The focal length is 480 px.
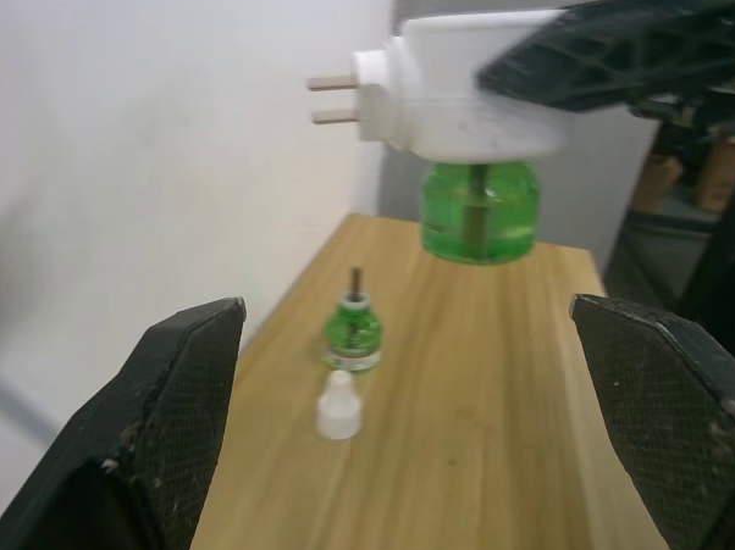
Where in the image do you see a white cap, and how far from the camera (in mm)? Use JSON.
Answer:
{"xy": [338, 405], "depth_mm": 294}

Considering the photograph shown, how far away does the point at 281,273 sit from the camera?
1.354 ft

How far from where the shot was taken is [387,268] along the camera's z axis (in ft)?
1.602

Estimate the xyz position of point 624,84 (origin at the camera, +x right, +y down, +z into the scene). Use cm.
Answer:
(6.6, -4.9, 12.4)

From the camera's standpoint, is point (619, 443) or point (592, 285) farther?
point (592, 285)

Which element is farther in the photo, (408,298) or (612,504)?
(408,298)

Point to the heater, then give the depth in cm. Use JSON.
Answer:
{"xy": [462, 96], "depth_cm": 13.0}

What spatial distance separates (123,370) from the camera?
0.069 meters

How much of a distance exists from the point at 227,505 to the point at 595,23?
10.55 inches

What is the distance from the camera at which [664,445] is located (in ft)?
0.232

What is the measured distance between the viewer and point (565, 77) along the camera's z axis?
0.407ft

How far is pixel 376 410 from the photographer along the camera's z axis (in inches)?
12.94

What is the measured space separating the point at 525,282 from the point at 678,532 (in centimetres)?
43.1

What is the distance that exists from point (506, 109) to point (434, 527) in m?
0.220

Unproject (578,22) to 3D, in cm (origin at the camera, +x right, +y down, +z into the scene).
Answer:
(5.2, -6.2, 11.7)

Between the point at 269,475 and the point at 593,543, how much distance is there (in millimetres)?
180

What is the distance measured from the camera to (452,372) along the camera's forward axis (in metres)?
0.366

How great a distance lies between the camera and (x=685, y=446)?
0.219ft

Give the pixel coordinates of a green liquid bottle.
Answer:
(477, 211)

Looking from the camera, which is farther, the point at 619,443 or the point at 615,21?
the point at 615,21
